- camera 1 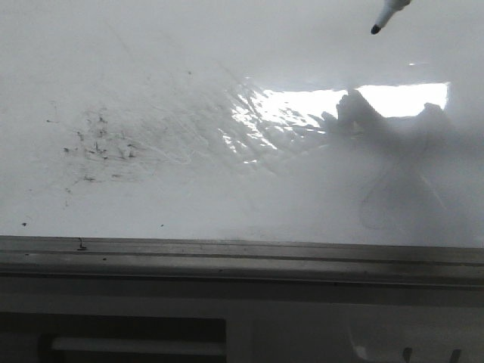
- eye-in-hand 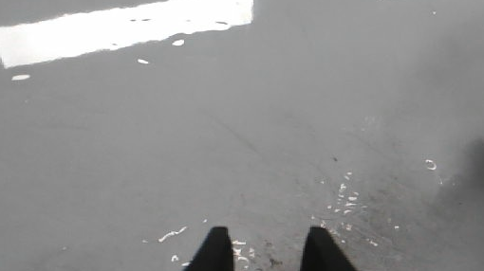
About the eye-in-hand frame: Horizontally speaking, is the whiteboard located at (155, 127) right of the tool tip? No
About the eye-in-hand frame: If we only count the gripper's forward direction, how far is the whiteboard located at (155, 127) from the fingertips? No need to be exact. 102 mm
